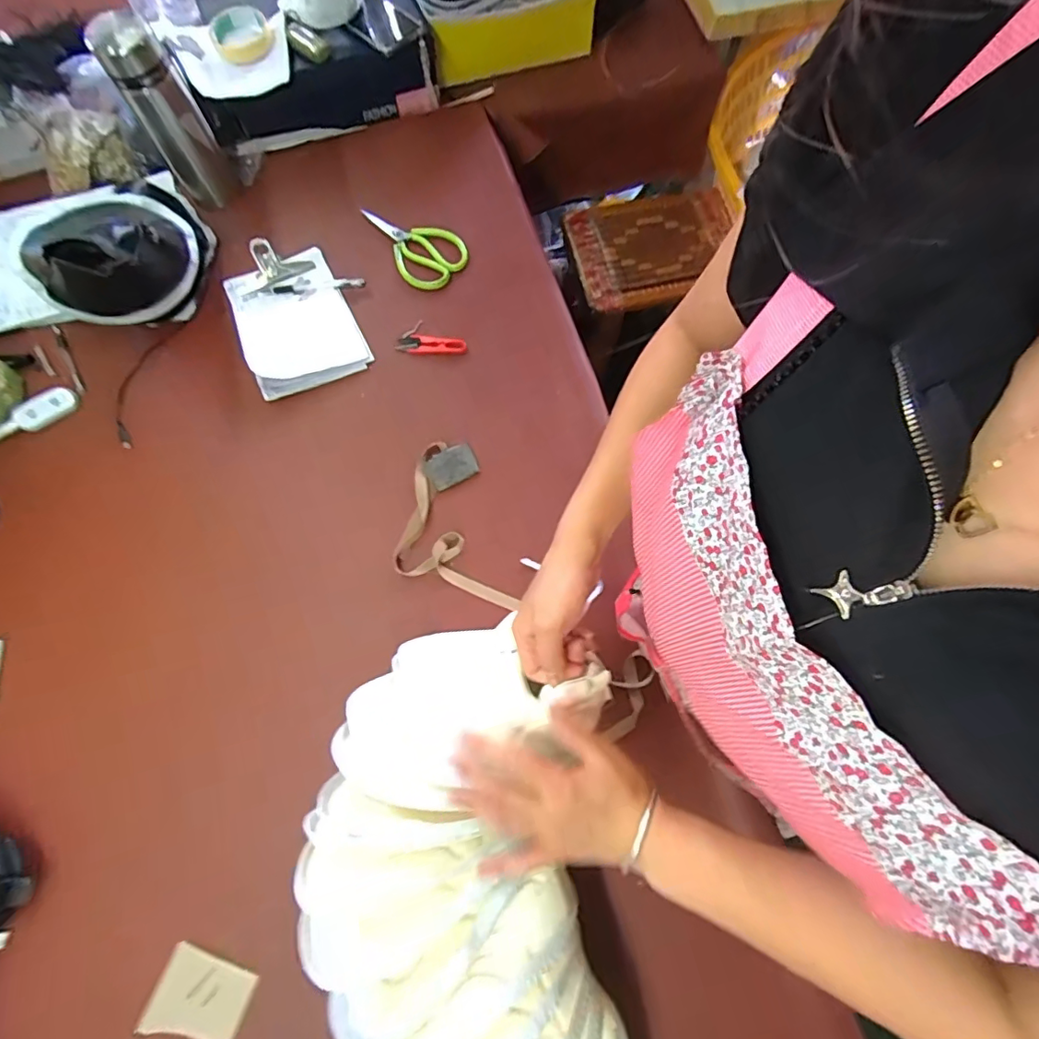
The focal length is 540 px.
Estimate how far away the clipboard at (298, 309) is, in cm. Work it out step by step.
Edges: (257, 238), (302, 393)
Real span: about 23.4 cm
Span in the image = sqrt((302 - 257)^2 + (393 - 238)^2) = 161 px
Distance = focal length * real span / span in the image = 540 * 23.4 / 161 = 78.5 cm
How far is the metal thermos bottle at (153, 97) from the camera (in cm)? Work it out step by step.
Edges: (101, 14), (228, 202)
Real span: about 32.5 cm
Span in the image = sqrt((228 - 101)^2 + (202 - 14)^2) = 227 px
Distance = focal length * real span / span in the image = 540 * 32.5 / 227 = 77.3 cm
